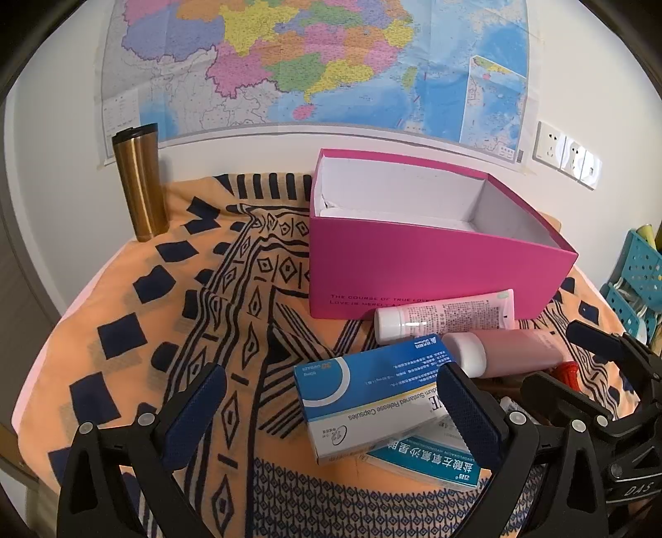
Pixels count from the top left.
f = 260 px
### Who's farther from the camera here, the blue-and-white capsule box at pixel column 364, row 397 or the patterned tablecloth at pixel column 166, row 290?
the patterned tablecloth

### Give me the depth of the spot at pixel column 212, row 402. I need it in mm. A rough figure will do.
89mm

### Judging from the image, how far is the patterned tablecloth at pixel column 166, row 290 from the blue-and-white capsule box at pixel column 364, row 397 (mm)? A rough figure will do.
250mm

### Need depth of the spot at pixel column 394, row 323 from the camera. I need it in mm. A rough figure will do.
206mm

### Estimate how far the spot at pixel column 394, row 323 lies from the spot at pixel column 304, row 386 in the physical scene. I need it in mm. A rough figure will do.
98mm

